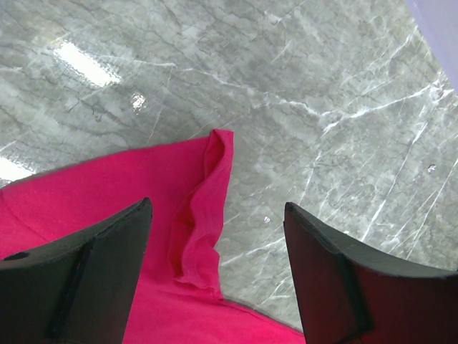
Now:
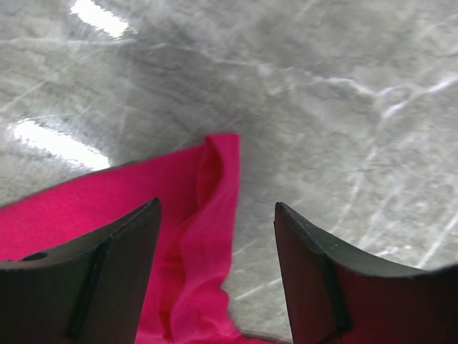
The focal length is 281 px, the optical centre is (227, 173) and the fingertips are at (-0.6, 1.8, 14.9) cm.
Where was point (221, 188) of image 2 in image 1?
[221, 164]
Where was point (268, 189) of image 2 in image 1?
[249, 174]
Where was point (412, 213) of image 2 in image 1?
[348, 204]
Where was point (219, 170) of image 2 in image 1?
[219, 154]
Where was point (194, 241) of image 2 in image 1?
[199, 204]
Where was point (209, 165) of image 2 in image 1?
[212, 150]
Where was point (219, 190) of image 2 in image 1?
[220, 166]
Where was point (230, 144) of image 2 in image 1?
[228, 137]
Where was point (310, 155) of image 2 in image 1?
[278, 152]
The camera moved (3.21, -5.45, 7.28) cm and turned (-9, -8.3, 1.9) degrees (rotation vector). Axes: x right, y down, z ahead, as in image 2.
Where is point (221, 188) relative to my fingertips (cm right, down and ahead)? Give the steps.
Match in image 1: (221, 164)
Lens distortion: small
With the camera's turn undone = (221, 164) rotated by (9, 8.3, -1.9) degrees = (261, 118)
Shift in y = 118 - 188 = -70 px
Pixels from centre = 118 - 173 = -55 px
Depth = (focal length × move down - pixels from centre × move ahead) / shift = (281 × (-5.45) - (-55) × 7.28) / (-70) = (-1531.45 - (-400.4)) / (-70) = -1131.05 / (-70) = 16.2 cm
Right of the camera = (x - centre x) × depth / focal length = (221 - 227) × 16.2 / 281 = -0.3 cm
Down from the camera = (y - centre y) × depth / focal length = (188 - 173) × 16.2 / 281 = 0.9 cm
From the fingertips = (right, down, depth) - fingertips = (-0.3, 0.9, 16.2) - (-0.6, 1.8, 14.9) = (0.3, -0.9, 1.3) cm
If I closed now, would that point be between the fingertips? maybe
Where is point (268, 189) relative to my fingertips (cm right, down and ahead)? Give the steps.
Match in image 1: (249, 174)
Lens distortion: small
With the camera's turn undone = (249, 174) rotated by (9, 8.3, -1.9) degrees = (291, 128)
Shift in y = 128 - 189 = -61 px
Pixels from centre = 128 - 173 = -45 px
Depth = (focal length × move down - pixels from centre × move ahead) / shift = (281 × (-5.45) - (-45) × 7.28) / (-61) = (-1531.45 - (-327.6)) / (-61) = -1203.85 / (-61) = 19.7 cm
Right of the camera = (x - centre x) × depth / focal length = (268 - 227) × 19.7 / 281 = 2.9 cm
Down from the camera = (y - centre y) × depth / focal length = (189 - 173) × 19.7 / 281 = 1.1 cm
From the fingertips = (right, down, depth) - fingertips = (2.9, 1.1, 19.7) - (-0.6, 1.8, 14.9) = (3.5, -0.7, 4.8) cm
If I closed now, would that point be between the fingertips? no
